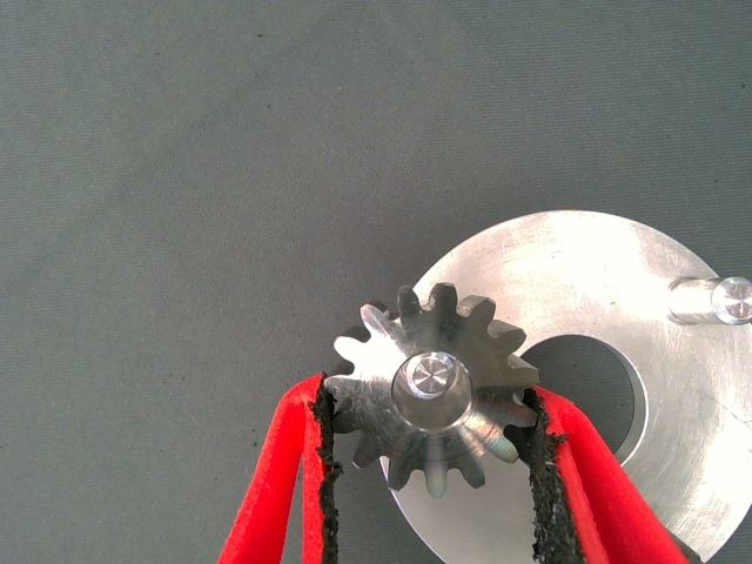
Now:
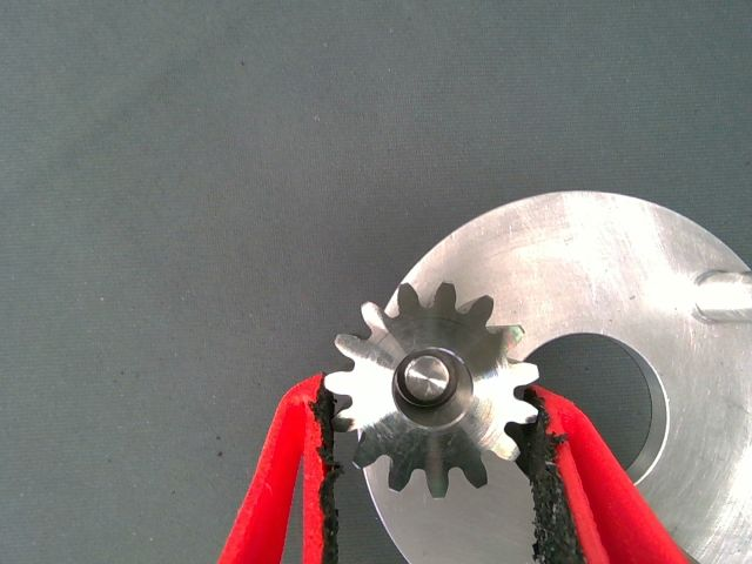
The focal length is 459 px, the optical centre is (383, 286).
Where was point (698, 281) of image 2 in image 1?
[671, 287]
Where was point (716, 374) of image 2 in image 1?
[689, 369]
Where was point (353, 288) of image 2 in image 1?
[366, 298]
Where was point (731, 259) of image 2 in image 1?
[701, 267]
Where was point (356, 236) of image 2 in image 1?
[369, 254]
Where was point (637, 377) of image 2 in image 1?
[620, 373]
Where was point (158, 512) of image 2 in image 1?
[202, 495]
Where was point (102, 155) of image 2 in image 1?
[150, 189]
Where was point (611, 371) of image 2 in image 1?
[597, 368]
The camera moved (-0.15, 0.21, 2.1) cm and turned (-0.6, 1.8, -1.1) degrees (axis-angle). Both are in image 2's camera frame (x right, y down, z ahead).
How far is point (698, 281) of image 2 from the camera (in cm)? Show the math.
In image 1: (671, 287)
Lens distortion: small
Corrected for the turn = (671, 287) rotated by (0.6, -1.8, 1.1) degrees = (651, 288)
Parallax in x = 651 − 698 = -47 px
Pixels from centre = 651 − 383 = 268 px
Depth = (focal length × move right − pixels from centre × move ahead) / parallax = (459 × (-0.15) − 268 × 2.1) / (-47) = (-68.85 − 562.8) / (-47) = -631.65 / (-47) = 13.4 cm
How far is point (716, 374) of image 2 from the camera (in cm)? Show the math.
In image 1: (689, 369)
Lens distortion: small
Corrected for the turn = (689, 369) rotated by (0.6, -1.8, 1.1) degrees = (666, 368)
Parallax in x = 666 − 716 = -50 px
Pixels from centre = 666 − 383 = 283 px
Depth = (focal length × move right − pixels from centre × move ahead) / parallax = (459 × (-0.15) − 283 × 2.1) / (-50) = (-68.85 − 594.3) / (-50) = -663.15 / (-50) = 13.3 cm
